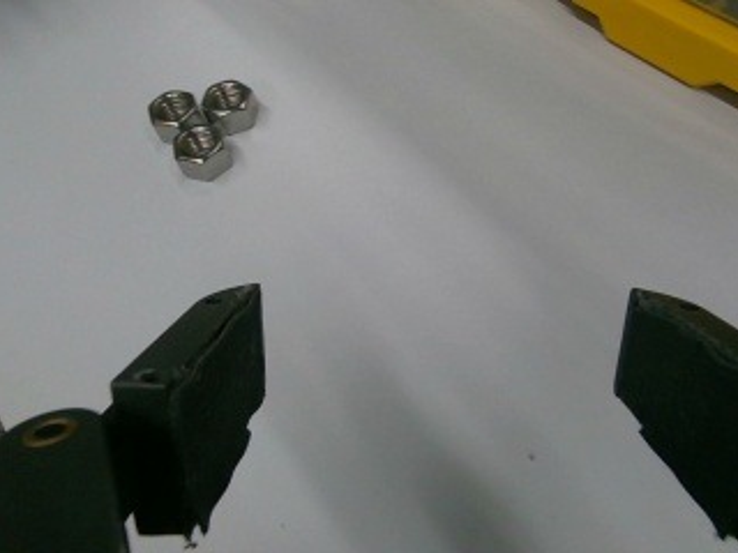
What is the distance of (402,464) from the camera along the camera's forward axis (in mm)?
156

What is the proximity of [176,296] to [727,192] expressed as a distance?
0.221 metres

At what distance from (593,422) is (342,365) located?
0.084m

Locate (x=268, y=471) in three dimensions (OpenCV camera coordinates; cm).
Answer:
(-3.1, 6.2, 15.9)

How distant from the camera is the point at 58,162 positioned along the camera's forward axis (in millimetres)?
229

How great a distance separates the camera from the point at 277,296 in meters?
0.188

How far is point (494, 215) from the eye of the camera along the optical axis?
196 mm

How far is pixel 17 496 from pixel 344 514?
113 mm

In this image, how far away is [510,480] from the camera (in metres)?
0.151

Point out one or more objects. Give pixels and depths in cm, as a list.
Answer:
- nuts (199, 123): 22.1 cm

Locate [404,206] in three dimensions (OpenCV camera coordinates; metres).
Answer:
(0.015, -0.028, 0.202)

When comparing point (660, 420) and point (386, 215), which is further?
point (386, 215)

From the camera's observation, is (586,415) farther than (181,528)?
Yes

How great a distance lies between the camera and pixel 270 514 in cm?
15.3

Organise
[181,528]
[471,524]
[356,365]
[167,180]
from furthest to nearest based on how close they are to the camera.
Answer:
1. [167,180]
2. [356,365]
3. [471,524]
4. [181,528]

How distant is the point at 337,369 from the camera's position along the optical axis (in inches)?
6.79

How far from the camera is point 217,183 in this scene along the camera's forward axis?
0.708 feet

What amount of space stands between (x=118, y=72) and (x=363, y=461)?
22.4cm
